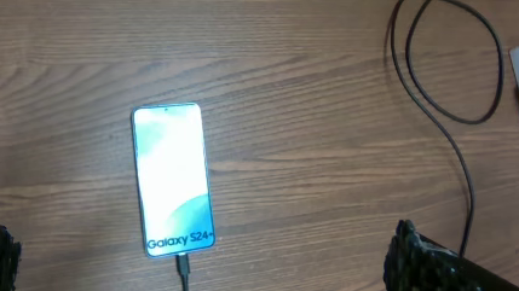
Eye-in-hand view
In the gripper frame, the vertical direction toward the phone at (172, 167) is down.
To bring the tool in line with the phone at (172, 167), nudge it left.
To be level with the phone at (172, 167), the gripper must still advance 28.3 centimeters.
